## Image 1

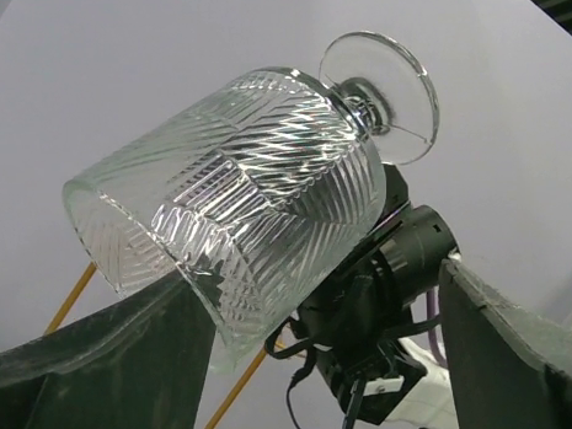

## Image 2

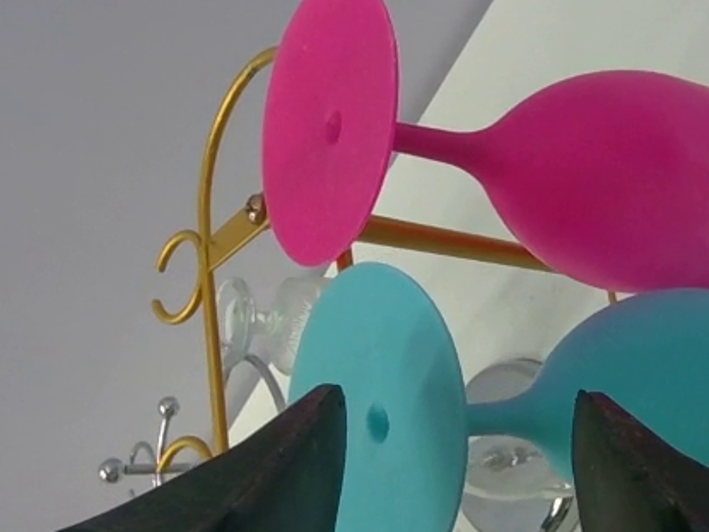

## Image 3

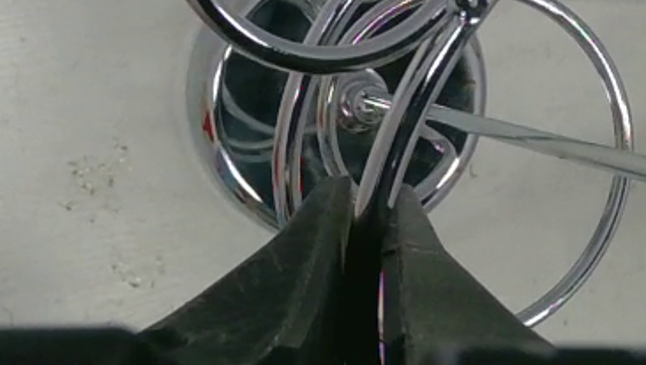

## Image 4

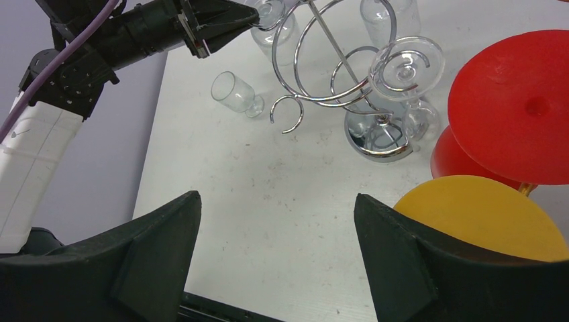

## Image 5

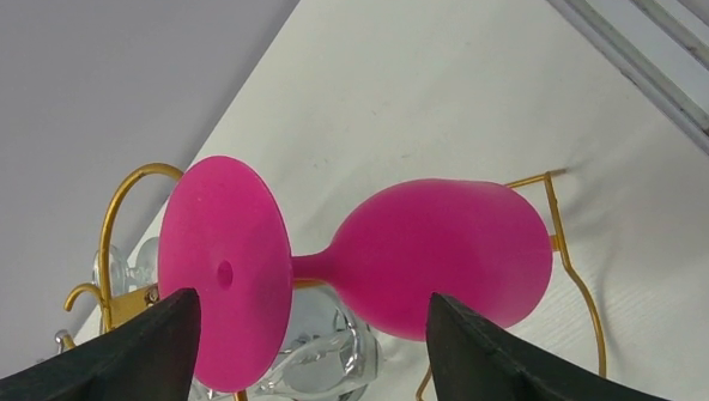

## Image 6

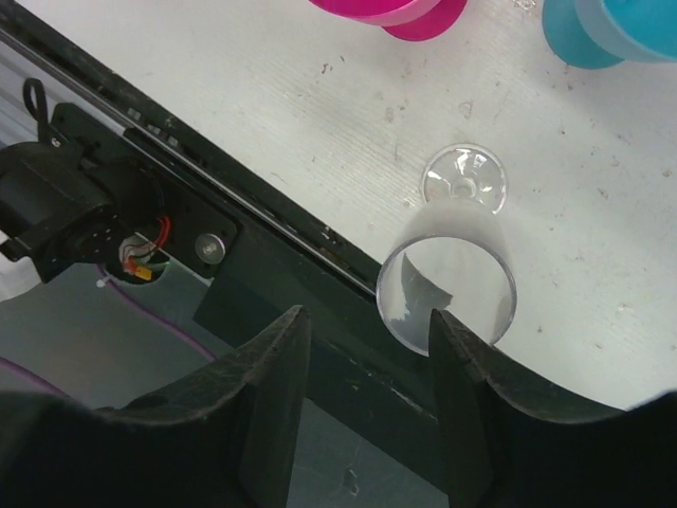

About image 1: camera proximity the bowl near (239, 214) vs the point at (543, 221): bowl near (239, 214)
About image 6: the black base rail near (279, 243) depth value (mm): 426
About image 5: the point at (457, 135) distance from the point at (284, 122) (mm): 229
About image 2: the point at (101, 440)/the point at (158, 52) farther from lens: point at (101, 440)
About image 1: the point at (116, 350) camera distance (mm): 87
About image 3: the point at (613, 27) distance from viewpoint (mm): 417
